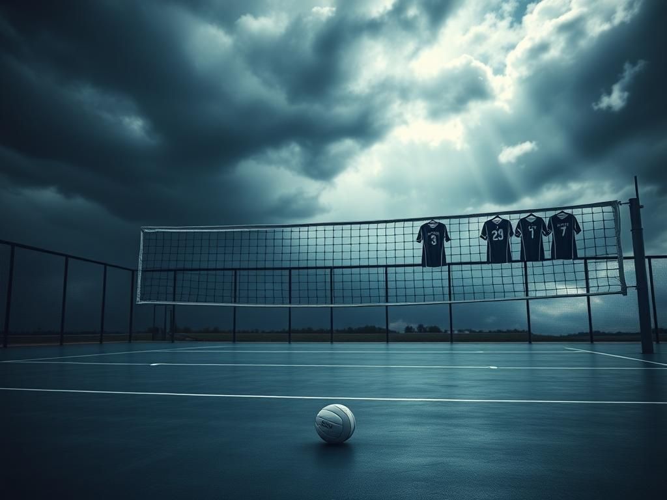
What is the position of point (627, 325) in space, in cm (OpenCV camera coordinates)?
(1080, 276, 1653)

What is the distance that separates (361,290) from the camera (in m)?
16.2

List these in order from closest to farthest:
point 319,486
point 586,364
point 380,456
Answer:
point 319,486, point 380,456, point 586,364

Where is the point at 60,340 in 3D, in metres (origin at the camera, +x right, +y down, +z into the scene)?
(-10.18, 3.39, 16.81)

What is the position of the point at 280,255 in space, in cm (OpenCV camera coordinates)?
(-218, 23, 1847)

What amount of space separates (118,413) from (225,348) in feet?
38.3

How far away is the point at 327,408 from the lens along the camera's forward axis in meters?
3.04

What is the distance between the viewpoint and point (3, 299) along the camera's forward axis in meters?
13.7

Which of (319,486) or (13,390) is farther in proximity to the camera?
(13,390)

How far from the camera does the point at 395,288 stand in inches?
689

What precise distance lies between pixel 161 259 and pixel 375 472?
49.0 feet

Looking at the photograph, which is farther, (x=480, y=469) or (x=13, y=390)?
(x=13, y=390)

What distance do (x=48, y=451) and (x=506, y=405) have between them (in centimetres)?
360

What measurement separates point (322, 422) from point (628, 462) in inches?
68.9

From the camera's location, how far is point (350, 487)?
6.93 feet

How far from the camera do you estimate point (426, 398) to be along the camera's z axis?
4.55 m

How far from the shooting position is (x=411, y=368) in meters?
7.65

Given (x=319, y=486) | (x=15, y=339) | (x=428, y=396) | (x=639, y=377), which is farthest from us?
(x=15, y=339)

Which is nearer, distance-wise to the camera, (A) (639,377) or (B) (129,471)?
(B) (129,471)

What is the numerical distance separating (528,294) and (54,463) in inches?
630

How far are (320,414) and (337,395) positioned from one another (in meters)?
1.84

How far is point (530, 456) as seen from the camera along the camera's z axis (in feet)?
8.45

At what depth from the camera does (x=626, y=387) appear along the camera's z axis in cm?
524
